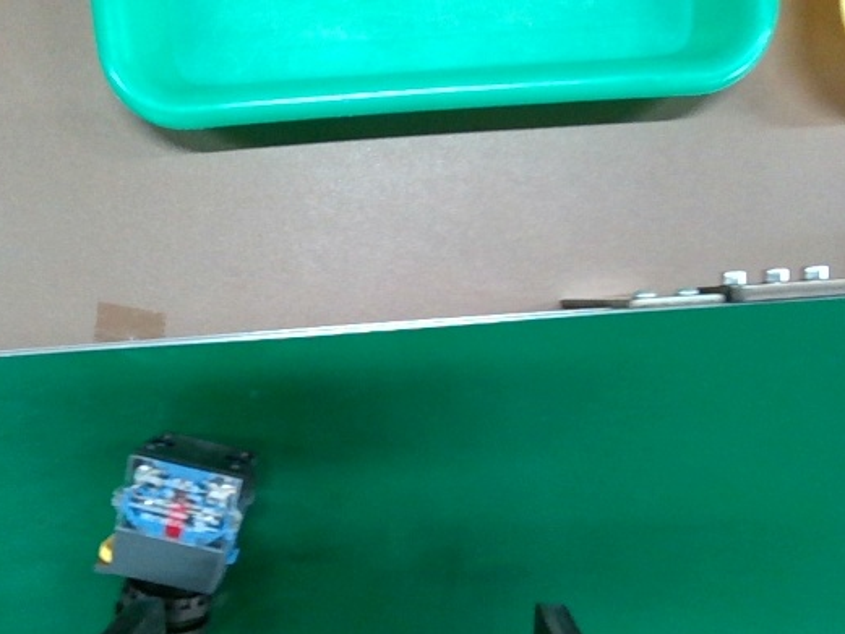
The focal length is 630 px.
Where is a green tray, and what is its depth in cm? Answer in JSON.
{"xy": [425, 67], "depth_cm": 25.4}
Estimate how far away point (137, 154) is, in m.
0.258
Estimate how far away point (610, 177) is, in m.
0.264
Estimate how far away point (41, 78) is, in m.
0.252
